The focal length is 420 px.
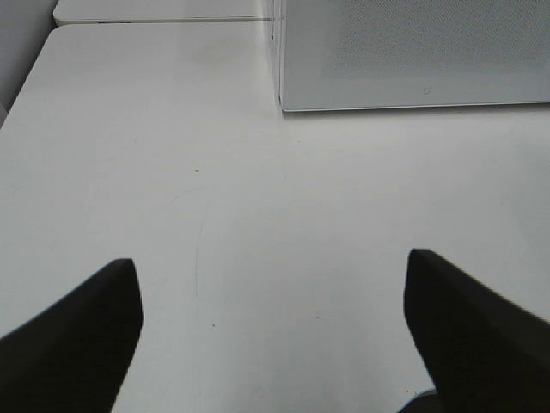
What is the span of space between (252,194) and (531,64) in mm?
357

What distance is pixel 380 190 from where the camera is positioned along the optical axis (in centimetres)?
47.0

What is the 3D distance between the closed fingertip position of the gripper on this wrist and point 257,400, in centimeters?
25.1

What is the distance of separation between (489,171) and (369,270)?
0.657ft

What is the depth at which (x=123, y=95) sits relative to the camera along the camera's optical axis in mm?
584

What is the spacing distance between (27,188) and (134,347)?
0.432 metres

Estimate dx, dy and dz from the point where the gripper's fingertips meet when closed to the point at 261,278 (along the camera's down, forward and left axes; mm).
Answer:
(54, 281, 11)

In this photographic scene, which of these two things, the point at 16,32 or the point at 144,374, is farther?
the point at 16,32

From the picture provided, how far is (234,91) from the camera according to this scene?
58.9 cm

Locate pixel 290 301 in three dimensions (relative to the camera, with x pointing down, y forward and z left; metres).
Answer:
(0.103, 0.386, -0.015)

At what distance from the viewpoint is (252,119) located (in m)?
0.551

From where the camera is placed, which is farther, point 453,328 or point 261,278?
point 261,278

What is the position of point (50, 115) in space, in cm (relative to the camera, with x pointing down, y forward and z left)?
(-9.3, 55.7, 29.0)

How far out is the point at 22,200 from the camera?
0.465m

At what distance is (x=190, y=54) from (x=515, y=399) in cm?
64.6

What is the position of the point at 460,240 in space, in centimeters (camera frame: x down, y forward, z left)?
(5.3, 42.7, -18.7)

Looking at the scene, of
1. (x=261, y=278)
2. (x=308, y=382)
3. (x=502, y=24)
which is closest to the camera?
(x=308, y=382)

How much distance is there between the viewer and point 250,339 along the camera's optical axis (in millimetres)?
364

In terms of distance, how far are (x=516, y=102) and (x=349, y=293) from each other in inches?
13.83

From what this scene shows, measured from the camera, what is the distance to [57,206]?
0.459 metres

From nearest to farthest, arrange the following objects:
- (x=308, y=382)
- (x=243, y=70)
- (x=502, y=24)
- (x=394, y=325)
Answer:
1. (x=308, y=382)
2. (x=394, y=325)
3. (x=502, y=24)
4. (x=243, y=70)

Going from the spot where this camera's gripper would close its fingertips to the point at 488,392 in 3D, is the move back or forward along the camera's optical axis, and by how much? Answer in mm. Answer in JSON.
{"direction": "back", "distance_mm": 39}

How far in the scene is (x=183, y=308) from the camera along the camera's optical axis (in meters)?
0.382

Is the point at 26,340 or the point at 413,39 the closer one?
the point at 26,340

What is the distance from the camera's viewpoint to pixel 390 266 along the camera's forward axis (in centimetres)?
40.9

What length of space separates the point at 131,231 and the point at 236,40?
1.238 feet

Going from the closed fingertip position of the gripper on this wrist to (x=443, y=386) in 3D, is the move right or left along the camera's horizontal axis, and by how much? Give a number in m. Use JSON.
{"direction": "right", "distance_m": 0.041}
